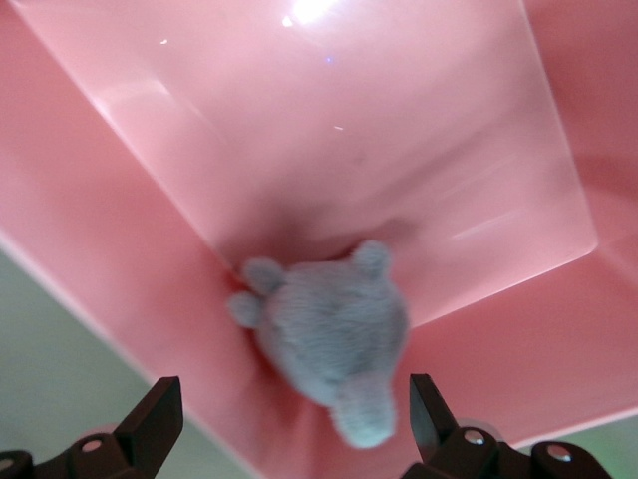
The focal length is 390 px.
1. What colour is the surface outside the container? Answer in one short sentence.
It is a pale greyish green.
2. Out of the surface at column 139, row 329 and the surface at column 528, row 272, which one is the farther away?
surface at column 528, row 272
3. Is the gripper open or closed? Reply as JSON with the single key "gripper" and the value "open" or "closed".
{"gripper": "open"}
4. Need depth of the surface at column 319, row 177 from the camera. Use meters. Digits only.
0.230
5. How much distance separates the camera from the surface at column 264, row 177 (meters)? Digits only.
0.232
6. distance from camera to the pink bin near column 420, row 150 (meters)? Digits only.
0.220
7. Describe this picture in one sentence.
A robot gripper is above a pink plastic bin with a grey soft toy lying in it.
